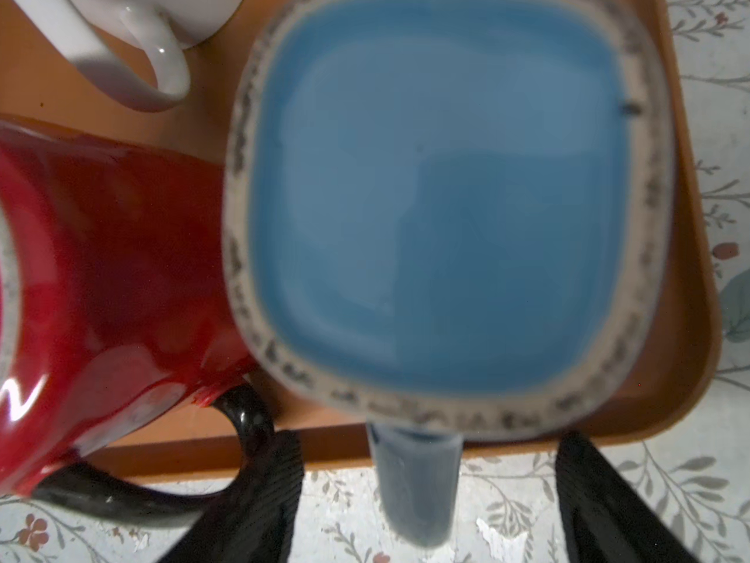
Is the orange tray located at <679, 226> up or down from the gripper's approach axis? Move up.
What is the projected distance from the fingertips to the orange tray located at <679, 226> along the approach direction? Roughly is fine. 6 cm ahead.
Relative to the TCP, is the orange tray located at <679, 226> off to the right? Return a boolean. True
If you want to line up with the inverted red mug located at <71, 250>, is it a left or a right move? Should be left.
